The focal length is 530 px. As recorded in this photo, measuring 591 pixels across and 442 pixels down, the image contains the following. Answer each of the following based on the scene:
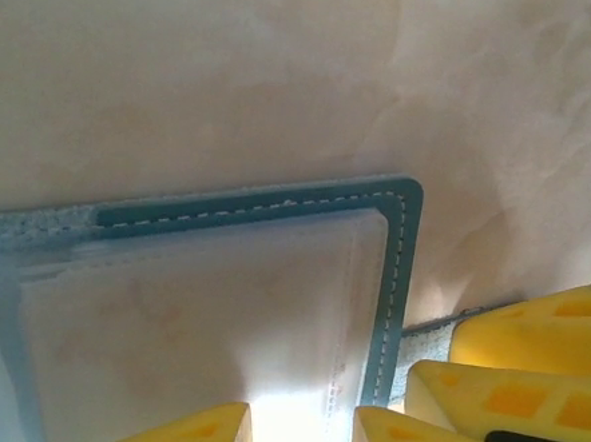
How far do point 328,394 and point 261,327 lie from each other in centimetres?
2.9

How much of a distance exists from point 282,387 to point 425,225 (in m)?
0.045

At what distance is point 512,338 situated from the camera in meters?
0.120

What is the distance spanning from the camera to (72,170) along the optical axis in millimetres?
73

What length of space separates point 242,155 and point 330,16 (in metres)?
0.025

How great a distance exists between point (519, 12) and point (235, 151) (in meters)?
0.060

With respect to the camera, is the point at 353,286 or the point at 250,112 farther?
the point at 353,286

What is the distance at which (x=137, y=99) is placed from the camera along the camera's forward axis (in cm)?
7.3

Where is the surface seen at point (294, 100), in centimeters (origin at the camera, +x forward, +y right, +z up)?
(8.5, 0.0, 1.9)

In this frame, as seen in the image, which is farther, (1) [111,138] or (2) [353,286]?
(2) [353,286]

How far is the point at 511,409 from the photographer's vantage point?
0.092 metres

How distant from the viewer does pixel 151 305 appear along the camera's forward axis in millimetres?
83

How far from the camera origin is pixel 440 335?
0.425ft

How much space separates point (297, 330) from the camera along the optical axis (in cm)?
10.1

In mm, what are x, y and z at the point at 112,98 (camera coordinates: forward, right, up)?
(72, -25, 17)

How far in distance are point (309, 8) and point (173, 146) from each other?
0.029 m

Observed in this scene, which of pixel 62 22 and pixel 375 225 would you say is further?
pixel 375 225

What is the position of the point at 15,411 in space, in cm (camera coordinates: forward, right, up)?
(7.9, -4.3, -2.9)

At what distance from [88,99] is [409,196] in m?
0.062

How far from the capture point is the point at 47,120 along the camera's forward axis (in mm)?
69

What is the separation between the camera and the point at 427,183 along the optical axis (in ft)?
0.348
